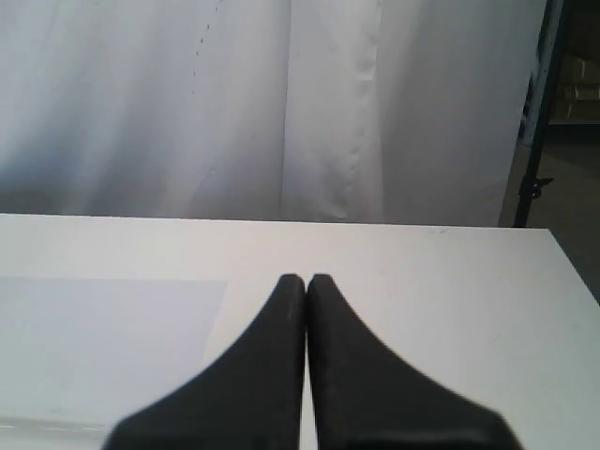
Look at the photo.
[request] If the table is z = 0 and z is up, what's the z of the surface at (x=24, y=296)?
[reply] 0.0 inches
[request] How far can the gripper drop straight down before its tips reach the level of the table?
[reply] 10.4 inches
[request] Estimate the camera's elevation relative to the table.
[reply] 13.8 inches
